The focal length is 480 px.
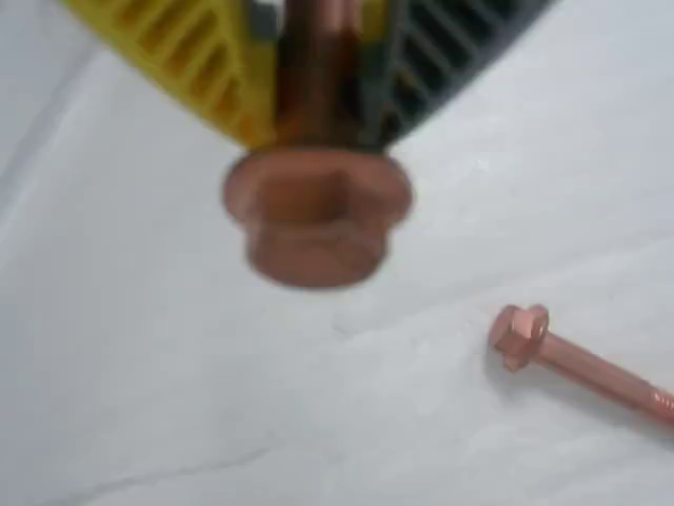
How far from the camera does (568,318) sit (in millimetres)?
261

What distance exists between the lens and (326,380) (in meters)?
0.28

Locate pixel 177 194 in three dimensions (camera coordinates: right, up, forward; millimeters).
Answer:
(-90, 32, 292)

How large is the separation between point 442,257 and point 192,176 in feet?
0.51

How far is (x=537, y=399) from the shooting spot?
10.38 inches

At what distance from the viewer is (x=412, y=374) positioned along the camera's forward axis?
0.897 ft

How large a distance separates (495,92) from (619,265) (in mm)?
114

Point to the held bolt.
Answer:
(315, 217)

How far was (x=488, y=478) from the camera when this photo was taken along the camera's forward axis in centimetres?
26.8

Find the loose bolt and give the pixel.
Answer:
(574, 359)

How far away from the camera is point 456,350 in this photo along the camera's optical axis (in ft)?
0.88

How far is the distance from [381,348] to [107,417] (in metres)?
0.18

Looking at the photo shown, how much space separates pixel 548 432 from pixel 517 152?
0.15 m

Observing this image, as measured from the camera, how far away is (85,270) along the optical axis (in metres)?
0.30

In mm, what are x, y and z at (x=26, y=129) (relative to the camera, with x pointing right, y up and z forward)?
(-188, 74, 303)

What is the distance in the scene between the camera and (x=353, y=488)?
0.28 metres
